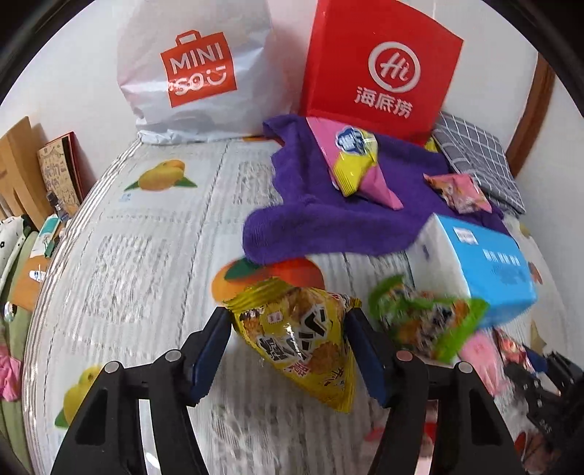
farther from camera (the surface at (282, 219) vs the surface at (246, 111)):
the surface at (246, 111)
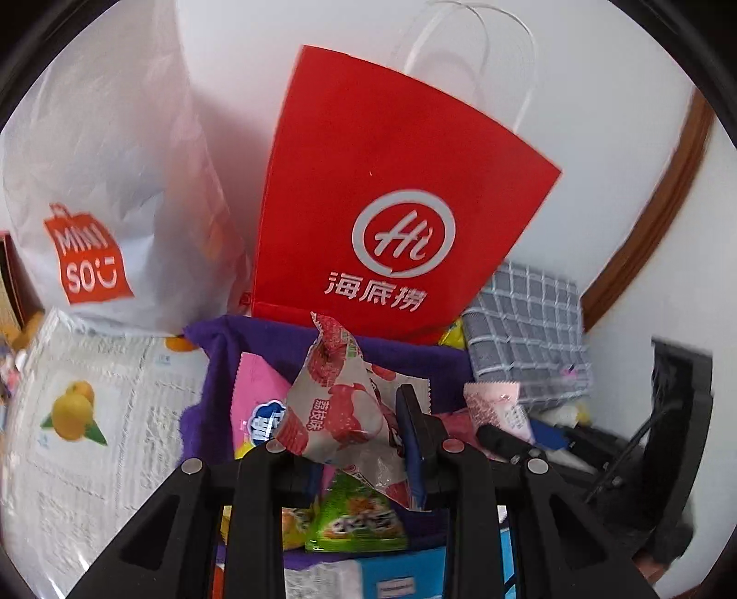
farther from camera (the surface at (239, 166) vs the surface at (561, 390)):
the surface at (561, 390)
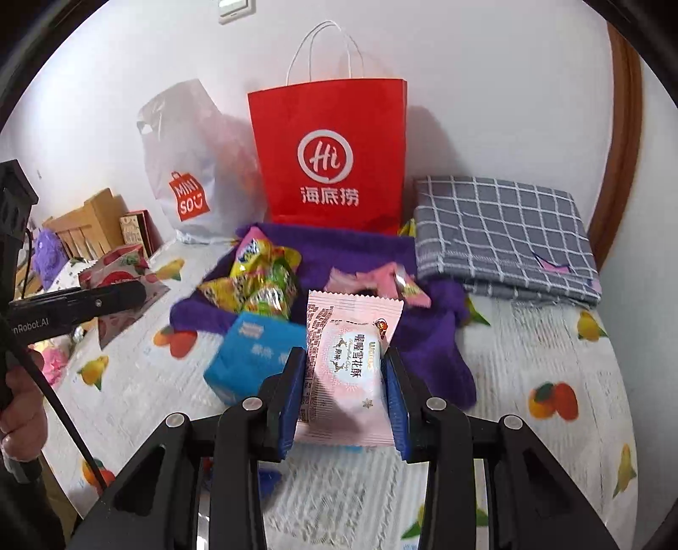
farther from camera (the surface at (423, 106) vs the surface at (202, 430)):
the surface at (423, 106)
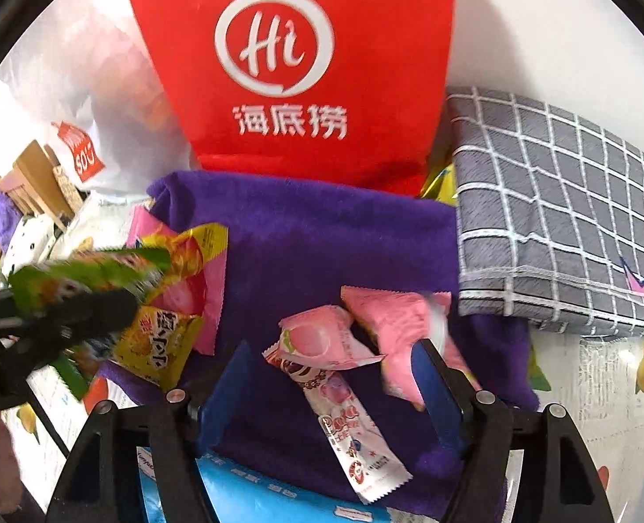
farther from camera (the surface at (252, 482) vs the surface at (120, 349)):
the surface at (120, 349)
